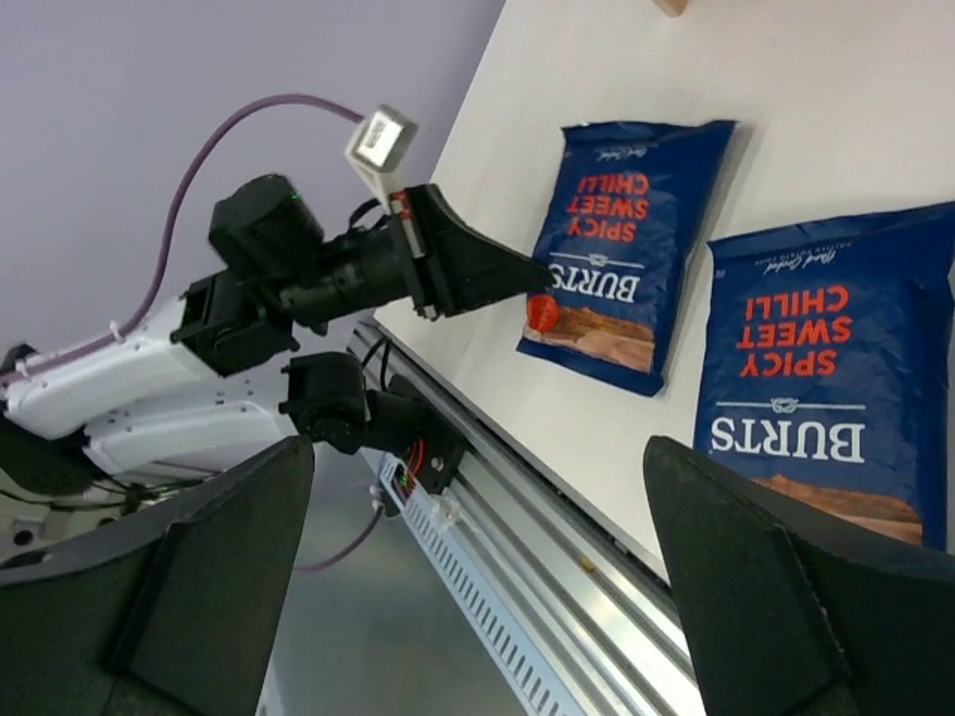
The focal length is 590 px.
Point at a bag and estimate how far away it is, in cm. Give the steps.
Location: (634, 179)
Edges: (581, 372), (650, 124)
Size in the image = sqrt((650 - 581)^2 + (372 - 124)^2) = 257 px
True size: about 19.4 cm
Depth = focal length * true size / size in the image = 590 * 19.4 / 257 = 44.5 cm
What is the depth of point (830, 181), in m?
0.343
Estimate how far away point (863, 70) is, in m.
0.346
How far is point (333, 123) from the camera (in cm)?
78.9
